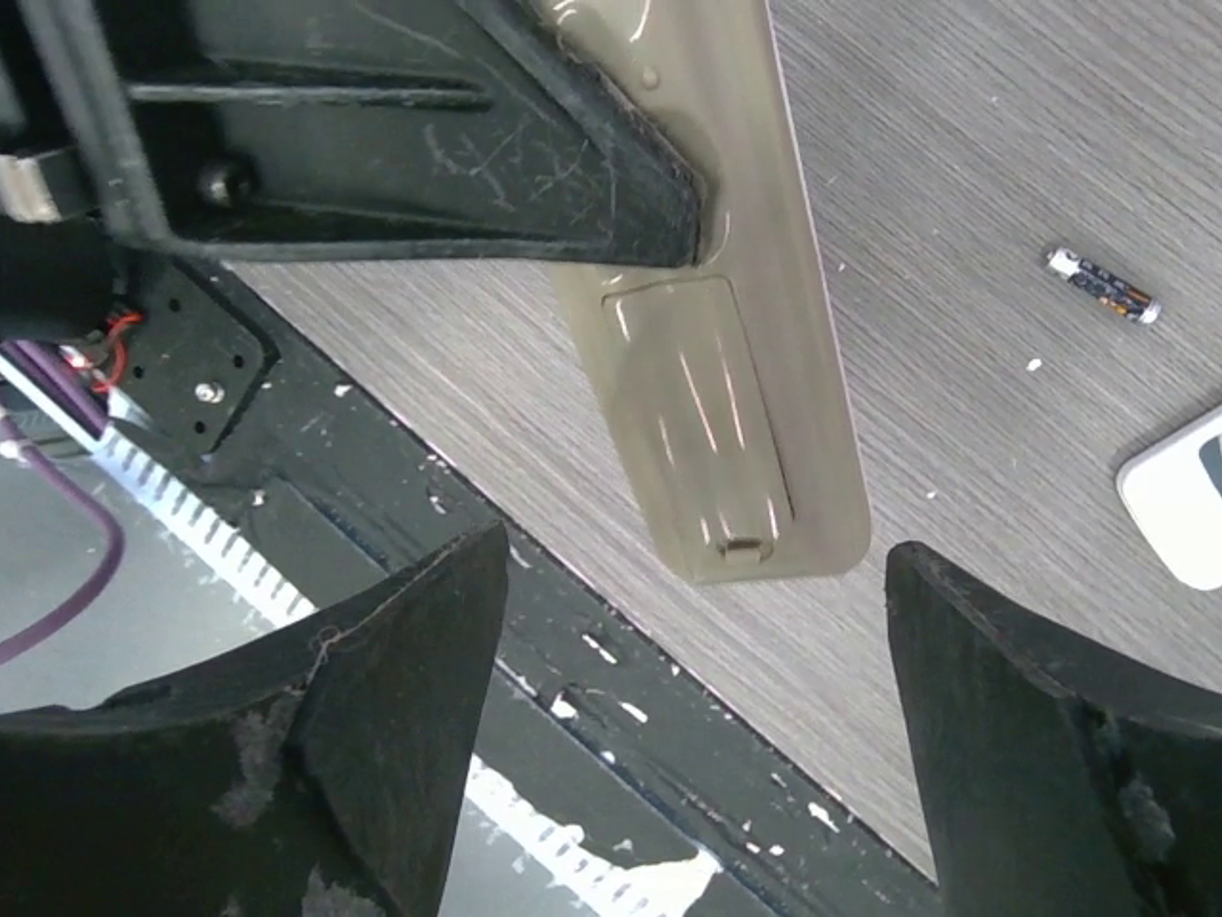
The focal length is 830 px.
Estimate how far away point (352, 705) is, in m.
0.086
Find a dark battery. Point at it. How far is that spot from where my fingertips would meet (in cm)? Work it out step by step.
Where the fingertips would meet: at (692, 555), depth ≈ 14.9 cm
Dark battery: at (1089, 277), depth ≈ 28.9 cm
Forward = object depth − fingertip depth = 28.9 − 14.9 = 14.0 cm
Right of the fingertips ≈ 13.7 cm
Down from the fingertips ≈ -8.1 cm
Distance = √(forward² + right² + down²) = √(14.0² + 13.7² + (-8.1)²) = 21.2 cm
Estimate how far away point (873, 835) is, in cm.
36.0
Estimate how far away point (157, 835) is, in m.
0.057
